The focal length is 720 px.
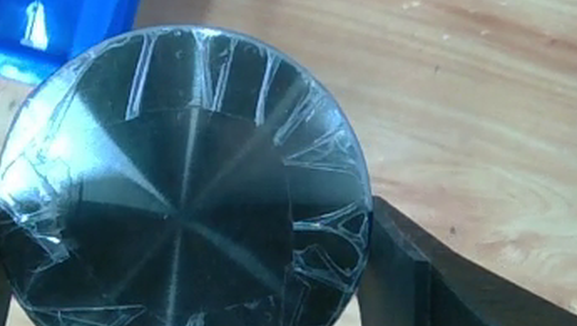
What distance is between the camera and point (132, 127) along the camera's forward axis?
0.408 ft

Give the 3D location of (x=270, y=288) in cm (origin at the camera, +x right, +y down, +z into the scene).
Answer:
(-0.4, 2.2, 13.1)

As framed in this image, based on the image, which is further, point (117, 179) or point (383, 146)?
point (383, 146)

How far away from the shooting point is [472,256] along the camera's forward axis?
377 millimetres

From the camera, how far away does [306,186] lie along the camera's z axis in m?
0.131

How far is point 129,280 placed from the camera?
12.7cm

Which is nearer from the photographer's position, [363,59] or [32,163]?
[32,163]

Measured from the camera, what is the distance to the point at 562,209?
37.7cm

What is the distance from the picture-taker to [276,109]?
0.425 feet

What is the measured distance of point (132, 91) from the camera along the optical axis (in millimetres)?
125

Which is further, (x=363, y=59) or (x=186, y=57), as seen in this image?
(x=363, y=59)

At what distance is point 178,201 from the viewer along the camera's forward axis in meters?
0.126

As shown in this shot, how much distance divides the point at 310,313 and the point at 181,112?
43 mm

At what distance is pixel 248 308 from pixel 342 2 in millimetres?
257

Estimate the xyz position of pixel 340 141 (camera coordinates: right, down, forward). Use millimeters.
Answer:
(9, -4, 133)

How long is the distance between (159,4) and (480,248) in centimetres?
20.4

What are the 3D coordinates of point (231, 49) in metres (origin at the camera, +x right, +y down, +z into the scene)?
(-0.010, -0.021, 0.128)

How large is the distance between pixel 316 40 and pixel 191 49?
24.3 cm

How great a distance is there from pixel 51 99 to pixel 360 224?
0.198 feet

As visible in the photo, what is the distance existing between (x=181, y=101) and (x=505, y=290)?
0.200 feet

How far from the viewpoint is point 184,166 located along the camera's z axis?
0.412ft
